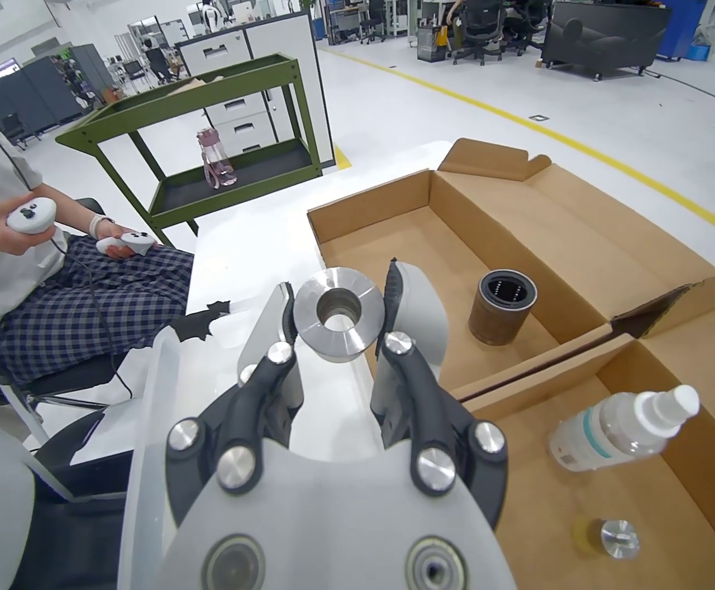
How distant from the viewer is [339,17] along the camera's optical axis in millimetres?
4516

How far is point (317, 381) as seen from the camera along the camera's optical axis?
12.13 inches

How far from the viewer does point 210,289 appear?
445 millimetres

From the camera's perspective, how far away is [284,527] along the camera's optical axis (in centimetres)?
4.9

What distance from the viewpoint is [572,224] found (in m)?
0.37

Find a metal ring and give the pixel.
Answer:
(357,331)

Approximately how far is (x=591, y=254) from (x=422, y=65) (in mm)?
4395

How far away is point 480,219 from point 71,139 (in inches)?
41.37

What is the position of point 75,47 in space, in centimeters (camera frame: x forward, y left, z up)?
(398.8, 464.8, 412.4)

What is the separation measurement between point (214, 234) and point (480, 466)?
23.22 inches

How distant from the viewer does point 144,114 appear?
0.71 metres

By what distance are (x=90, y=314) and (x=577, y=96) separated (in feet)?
11.65

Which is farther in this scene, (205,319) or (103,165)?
(103,165)

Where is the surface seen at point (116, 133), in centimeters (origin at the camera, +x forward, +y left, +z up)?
(71.5, 64.9, 43.2)

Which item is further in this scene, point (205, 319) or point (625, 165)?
point (625, 165)

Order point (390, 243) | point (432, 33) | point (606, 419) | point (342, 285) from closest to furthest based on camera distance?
point (342, 285) < point (606, 419) < point (390, 243) < point (432, 33)

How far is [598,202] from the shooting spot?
1.302 feet

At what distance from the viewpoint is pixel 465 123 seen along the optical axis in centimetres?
207.4
